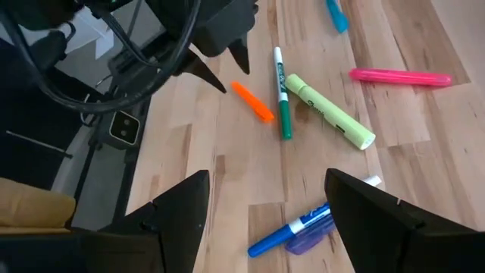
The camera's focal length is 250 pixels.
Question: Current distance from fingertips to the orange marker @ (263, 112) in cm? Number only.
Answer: 19.4

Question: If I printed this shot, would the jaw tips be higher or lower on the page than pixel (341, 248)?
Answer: higher

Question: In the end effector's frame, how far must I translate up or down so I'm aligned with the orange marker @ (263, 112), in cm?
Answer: 2.1 down

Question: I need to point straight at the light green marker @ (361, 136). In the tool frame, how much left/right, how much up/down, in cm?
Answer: 9.5 right, then 2.4 down

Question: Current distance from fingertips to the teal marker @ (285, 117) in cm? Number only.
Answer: 17.6

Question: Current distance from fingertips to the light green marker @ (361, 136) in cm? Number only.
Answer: 15.2

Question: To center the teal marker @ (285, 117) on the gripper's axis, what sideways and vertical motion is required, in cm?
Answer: 3.2 right, then 2.2 down

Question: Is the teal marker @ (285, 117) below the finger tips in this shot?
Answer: no

